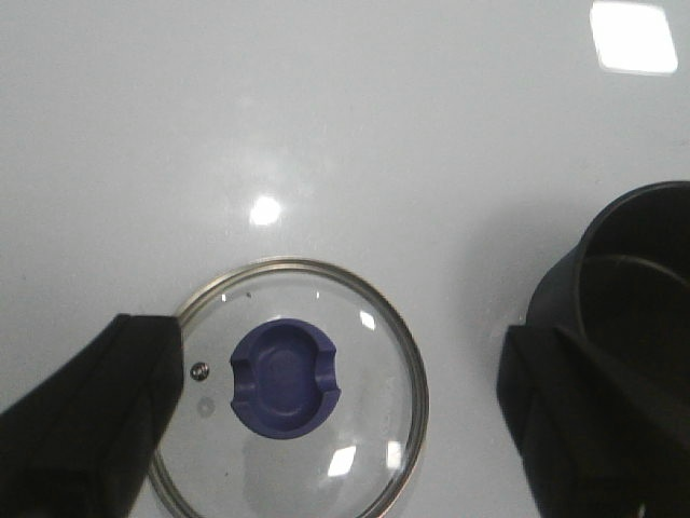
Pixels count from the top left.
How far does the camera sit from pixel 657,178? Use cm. Approximately 42.5 centimeters
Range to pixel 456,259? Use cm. Approximately 37.8 centimeters
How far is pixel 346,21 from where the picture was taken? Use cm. Approximately 47.2 centimeters
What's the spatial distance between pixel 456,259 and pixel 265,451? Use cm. Approximately 18.0 centimeters
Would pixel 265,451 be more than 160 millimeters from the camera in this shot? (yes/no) Yes
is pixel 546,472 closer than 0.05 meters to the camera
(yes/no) No
